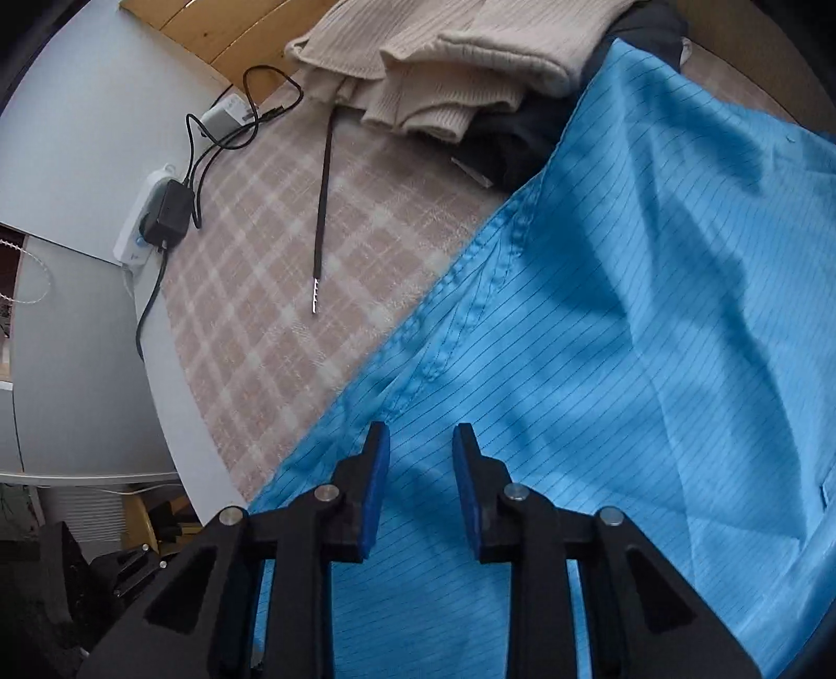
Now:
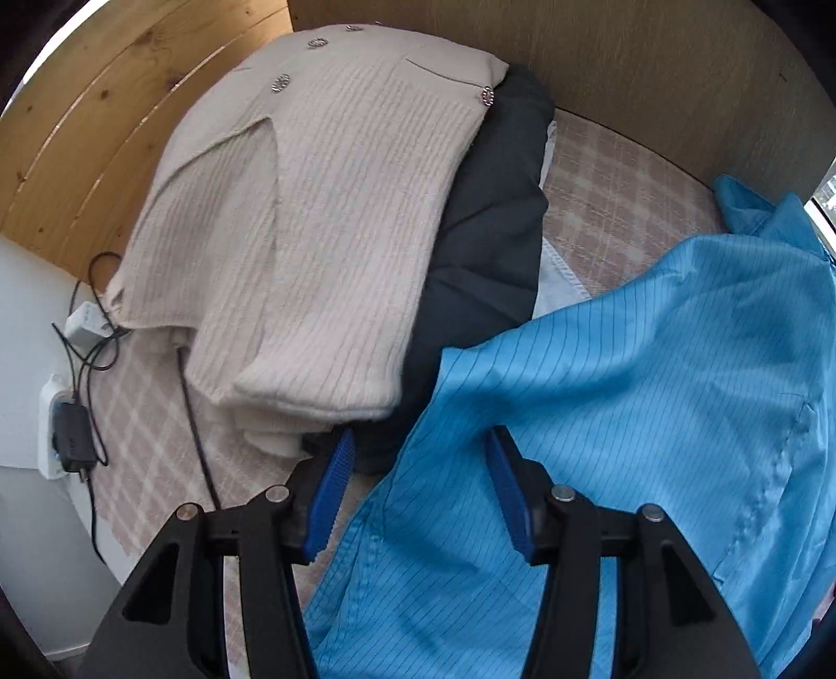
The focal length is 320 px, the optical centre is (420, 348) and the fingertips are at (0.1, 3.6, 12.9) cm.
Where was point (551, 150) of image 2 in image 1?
[687, 54]
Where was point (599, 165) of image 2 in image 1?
[724, 82]
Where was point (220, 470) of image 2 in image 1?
[339, 200]
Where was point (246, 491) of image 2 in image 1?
[365, 214]
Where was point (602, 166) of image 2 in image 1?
[726, 84]
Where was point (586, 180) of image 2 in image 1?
[714, 83]
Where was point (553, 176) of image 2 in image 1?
[688, 70]
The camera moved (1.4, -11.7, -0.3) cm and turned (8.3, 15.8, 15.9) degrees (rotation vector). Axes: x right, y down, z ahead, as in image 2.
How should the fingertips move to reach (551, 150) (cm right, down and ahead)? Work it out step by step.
Match in image 1: (687, 54)
Lens distortion: too large to triangulate
Depth ≈ 17.4 cm
Right of the camera ≈ 8.9 cm
Down from the camera ≈ -13.5 cm
From the fingertips = (right, down, depth) - fingertips = (8.9, -13.5, 17.4) - (0.1, 3.6, 12.9) = (8.8, -17.1, 4.5) cm
Between the fingers? no
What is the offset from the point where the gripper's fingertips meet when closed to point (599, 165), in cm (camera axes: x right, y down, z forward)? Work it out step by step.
Match in image 1: (724, 82)
Lens distortion: too large to triangulate
Depth ≈ 17.3 cm
Right of the camera ≈ 12.7 cm
Down from the camera ≈ -13.0 cm
From the fingertips = (right, down, depth) - fingertips = (12.7, -13.0, 17.3) - (0.1, 3.6, 12.9) = (12.6, -16.6, 4.4) cm
Between the fingers? no
